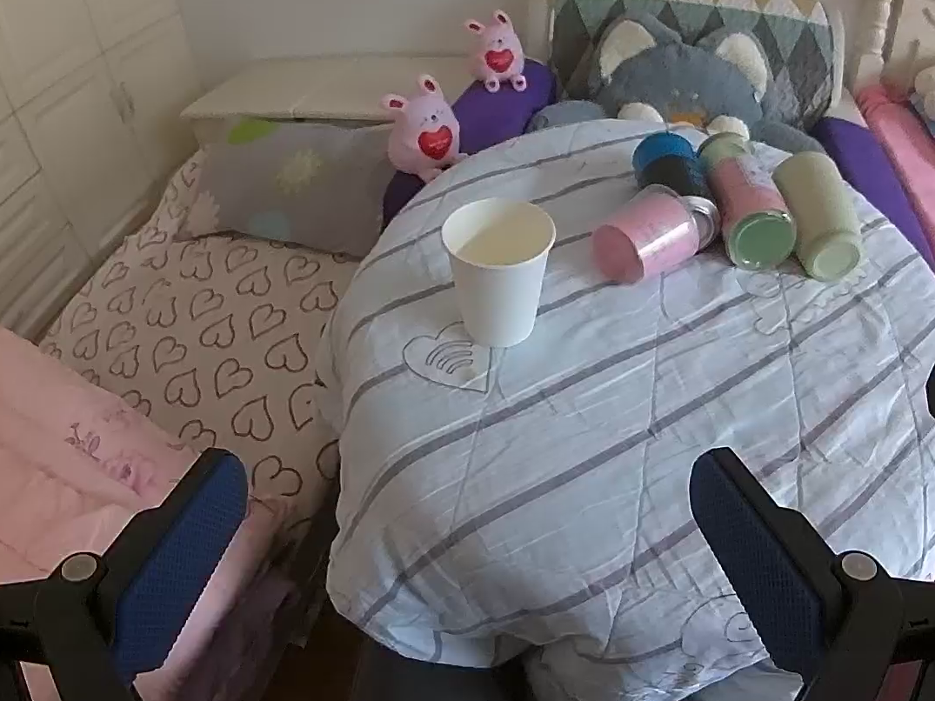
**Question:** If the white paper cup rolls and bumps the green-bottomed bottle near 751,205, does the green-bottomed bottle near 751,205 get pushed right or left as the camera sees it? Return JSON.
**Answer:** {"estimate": "right"}

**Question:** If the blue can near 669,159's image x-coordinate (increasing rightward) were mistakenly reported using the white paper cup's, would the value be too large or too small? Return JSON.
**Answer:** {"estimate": "too small"}

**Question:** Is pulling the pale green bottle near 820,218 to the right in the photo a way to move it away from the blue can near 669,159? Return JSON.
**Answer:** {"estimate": "yes"}

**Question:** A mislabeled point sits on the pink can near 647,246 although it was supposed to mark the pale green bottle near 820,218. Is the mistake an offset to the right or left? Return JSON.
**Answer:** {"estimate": "left"}

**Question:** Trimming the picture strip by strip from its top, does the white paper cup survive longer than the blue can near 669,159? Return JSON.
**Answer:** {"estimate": "yes"}

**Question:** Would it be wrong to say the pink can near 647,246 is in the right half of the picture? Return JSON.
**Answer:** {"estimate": "no"}

